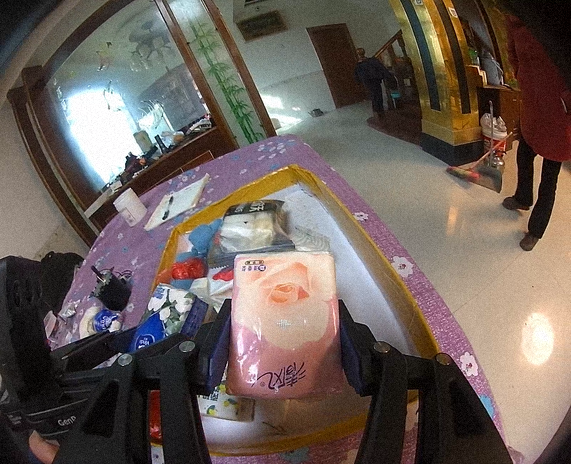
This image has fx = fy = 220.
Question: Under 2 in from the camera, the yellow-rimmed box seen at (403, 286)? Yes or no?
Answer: no

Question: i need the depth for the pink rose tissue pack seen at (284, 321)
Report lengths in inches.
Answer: about 3.9 in

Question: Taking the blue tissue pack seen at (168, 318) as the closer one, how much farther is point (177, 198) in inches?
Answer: about 17.6 in

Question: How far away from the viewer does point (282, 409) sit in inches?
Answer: about 4.9 in

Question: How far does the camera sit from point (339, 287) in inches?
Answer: about 7.3 in

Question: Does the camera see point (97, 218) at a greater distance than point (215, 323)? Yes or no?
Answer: yes

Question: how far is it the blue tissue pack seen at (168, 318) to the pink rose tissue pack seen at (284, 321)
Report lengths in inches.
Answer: about 3.7 in

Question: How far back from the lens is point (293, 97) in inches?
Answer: about 147.3 in

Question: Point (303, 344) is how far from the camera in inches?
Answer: about 3.6 in

